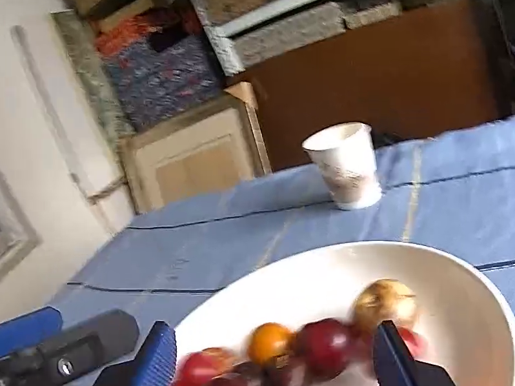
### Which is nearest the camera out of the paper cup and the white bowl?
The white bowl

### How long is the paper cup in actual size? Roughly is fine.
10 cm

### Hey, how wide's the paper cup? Roughly is fine.
6 cm

### How far is the white bowl at (468, 325) from the paper cup at (339, 150)? Roughly is fine.
24 cm

